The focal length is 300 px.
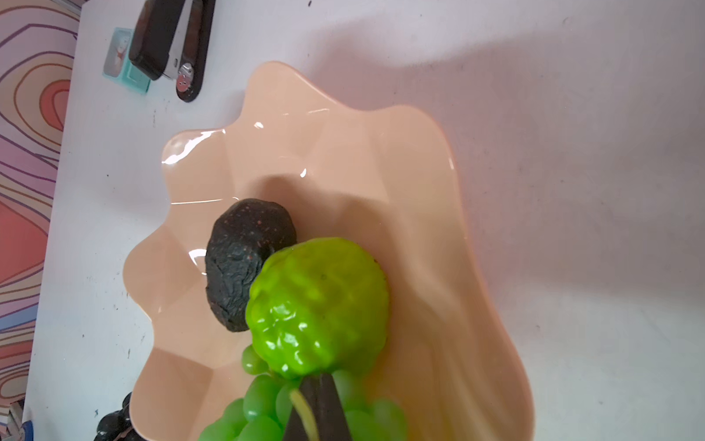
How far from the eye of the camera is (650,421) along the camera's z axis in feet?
0.445

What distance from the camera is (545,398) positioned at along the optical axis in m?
0.150

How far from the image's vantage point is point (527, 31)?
0.166 metres

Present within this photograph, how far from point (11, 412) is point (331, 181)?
0.786m

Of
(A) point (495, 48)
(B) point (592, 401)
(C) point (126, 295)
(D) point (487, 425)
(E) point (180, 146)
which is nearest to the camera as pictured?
(D) point (487, 425)

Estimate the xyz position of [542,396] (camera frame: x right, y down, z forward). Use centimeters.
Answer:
(8.8, 7.8, 15.1)

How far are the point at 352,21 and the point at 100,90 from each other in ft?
1.403

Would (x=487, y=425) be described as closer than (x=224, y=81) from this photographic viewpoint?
Yes

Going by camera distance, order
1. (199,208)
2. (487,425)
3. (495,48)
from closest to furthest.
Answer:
(487,425), (495,48), (199,208)

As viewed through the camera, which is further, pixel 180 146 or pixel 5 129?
pixel 5 129

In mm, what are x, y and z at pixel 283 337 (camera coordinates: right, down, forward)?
(-31, 47, 125)

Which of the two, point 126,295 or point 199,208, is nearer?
point 199,208

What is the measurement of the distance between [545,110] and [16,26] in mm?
770

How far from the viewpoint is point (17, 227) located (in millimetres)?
467

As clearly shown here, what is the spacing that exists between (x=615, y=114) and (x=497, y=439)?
0.140 metres

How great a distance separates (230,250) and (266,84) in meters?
0.093

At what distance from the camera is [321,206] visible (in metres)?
0.194

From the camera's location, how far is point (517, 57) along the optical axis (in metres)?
0.167

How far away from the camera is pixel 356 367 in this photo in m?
0.137

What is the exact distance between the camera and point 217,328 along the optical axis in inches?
8.70

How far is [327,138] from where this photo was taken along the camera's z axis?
0.556ft

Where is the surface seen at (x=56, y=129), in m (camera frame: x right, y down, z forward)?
(-0.566, -0.164, 0.499)

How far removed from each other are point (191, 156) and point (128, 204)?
0.722 ft
